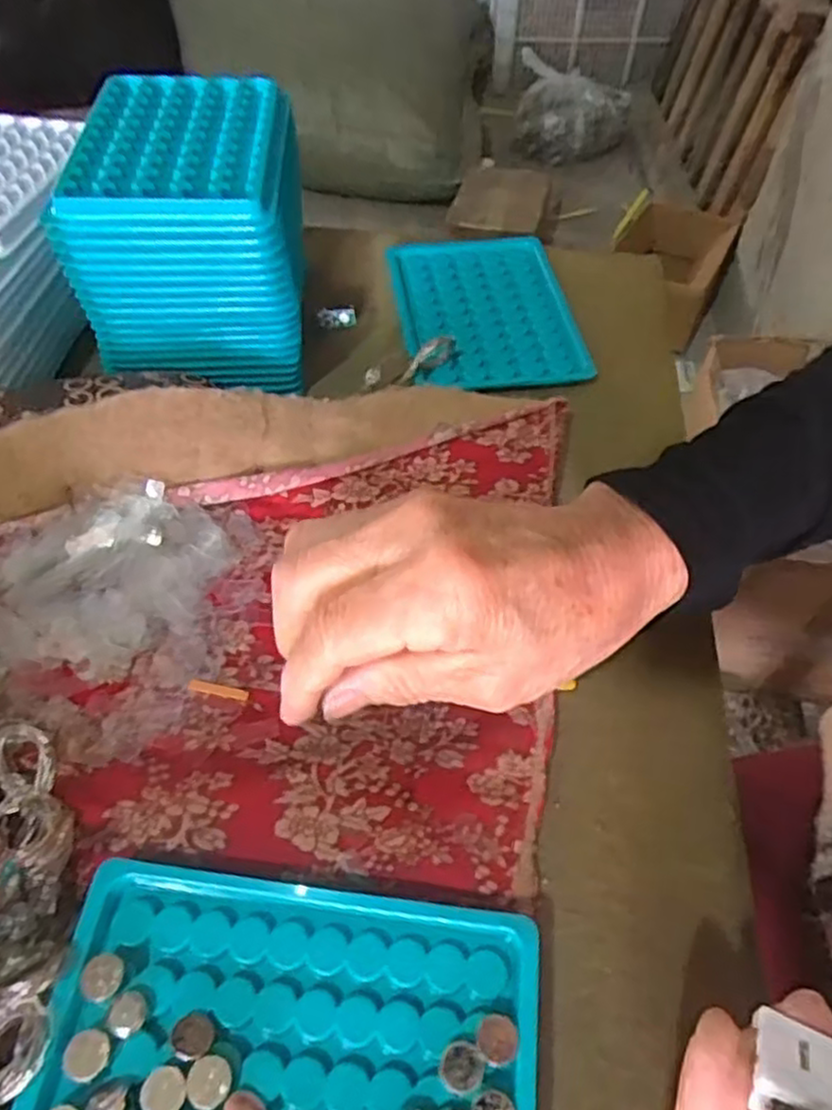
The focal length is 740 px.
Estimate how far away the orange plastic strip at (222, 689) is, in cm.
27.3
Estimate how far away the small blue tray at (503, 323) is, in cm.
42.0
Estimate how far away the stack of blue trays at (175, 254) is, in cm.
36.4
